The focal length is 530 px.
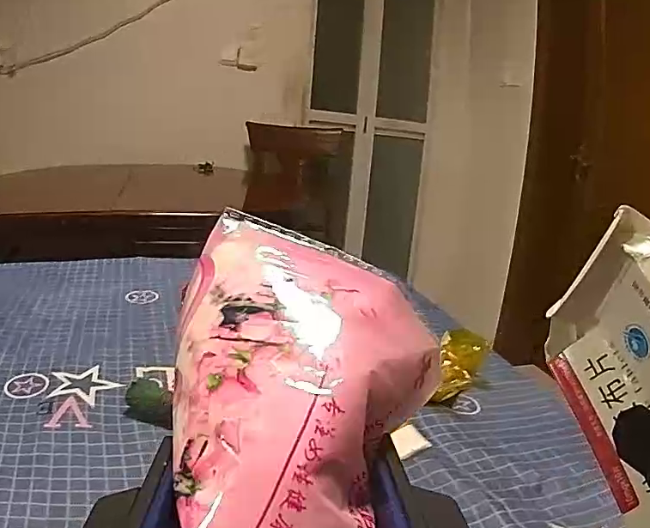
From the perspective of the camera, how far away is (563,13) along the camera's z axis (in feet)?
6.208

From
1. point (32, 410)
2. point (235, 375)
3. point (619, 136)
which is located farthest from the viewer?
point (619, 136)

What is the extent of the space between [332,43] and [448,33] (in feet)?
1.988

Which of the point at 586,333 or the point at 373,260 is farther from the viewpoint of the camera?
the point at 373,260

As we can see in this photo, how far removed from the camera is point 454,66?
2.474 m

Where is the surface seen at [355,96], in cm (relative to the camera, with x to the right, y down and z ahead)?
(15.7, -80.4, 243.4)

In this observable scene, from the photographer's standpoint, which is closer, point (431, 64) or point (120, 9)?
point (120, 9)

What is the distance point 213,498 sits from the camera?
84mm

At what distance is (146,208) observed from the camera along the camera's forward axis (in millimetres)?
1159

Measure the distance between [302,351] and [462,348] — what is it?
0.396 meters

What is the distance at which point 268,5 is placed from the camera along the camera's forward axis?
2.138m

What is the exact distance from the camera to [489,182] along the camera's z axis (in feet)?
7.708

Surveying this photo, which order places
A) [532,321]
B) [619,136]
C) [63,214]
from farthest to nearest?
[532,321], [619,136], [63,214]

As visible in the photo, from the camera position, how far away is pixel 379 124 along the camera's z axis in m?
2.511

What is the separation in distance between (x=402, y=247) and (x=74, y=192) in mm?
1785

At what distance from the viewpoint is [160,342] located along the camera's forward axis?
505 mm

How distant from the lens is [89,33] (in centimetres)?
193.3

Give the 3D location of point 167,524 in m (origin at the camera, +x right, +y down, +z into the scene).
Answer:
(-0.028, 0.046, 0.082)

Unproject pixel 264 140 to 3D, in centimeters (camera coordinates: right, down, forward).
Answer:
(-25.0, -52.4, 216.5)

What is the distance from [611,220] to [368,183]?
3.884 feet

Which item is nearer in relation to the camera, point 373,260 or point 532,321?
point 532,321

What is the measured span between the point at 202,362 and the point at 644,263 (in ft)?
0.413

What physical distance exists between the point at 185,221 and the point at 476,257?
1.665 metres
